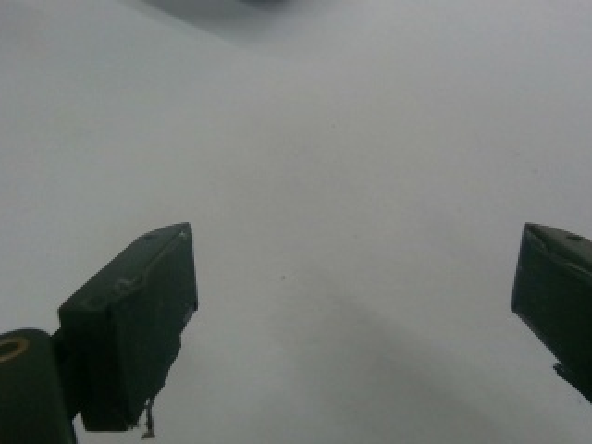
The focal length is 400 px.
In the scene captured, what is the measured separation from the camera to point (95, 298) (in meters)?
0.07

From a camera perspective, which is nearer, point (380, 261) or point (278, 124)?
point (380, 261)

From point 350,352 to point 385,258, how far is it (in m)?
0.04

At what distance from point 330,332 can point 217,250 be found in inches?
2.02

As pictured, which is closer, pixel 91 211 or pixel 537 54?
pixel 91 211

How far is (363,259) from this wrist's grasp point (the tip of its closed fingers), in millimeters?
43

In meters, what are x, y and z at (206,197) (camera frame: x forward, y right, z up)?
(0.164, -0.036, 0.010)

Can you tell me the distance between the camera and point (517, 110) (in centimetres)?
19.7

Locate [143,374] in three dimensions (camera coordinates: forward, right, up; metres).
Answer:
(0.073, -0.027, -0.027)

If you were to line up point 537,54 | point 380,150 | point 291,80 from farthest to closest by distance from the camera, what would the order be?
point 537,54 > point 291,80 > point 380,150

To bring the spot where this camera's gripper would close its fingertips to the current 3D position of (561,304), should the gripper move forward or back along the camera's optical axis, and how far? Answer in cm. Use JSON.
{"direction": "back", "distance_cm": 3.7}

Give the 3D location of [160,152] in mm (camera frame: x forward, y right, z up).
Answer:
(174, -57, 29)

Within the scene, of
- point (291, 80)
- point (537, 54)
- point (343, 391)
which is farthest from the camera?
point (537, 54)

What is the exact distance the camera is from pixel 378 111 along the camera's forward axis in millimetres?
192

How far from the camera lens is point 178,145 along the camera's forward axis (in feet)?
0.58

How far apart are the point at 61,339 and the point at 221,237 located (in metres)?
0.09

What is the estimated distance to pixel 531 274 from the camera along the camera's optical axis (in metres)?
0.08

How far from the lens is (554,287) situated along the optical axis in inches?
3.03

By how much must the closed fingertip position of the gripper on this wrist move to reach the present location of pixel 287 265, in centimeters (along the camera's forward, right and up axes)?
(3.9, -1.8, -1.0)

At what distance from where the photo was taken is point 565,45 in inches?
8.97

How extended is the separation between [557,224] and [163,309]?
0.16m

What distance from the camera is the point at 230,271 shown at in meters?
0.15

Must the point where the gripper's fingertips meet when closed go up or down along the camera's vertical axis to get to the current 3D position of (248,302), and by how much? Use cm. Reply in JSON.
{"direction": "down", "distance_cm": 2.2}

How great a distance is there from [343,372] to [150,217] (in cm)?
9.2

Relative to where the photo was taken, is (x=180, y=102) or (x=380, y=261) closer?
(x=380, y=261)

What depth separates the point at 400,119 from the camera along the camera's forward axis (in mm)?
190

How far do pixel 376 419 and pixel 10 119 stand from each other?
0.19 metres
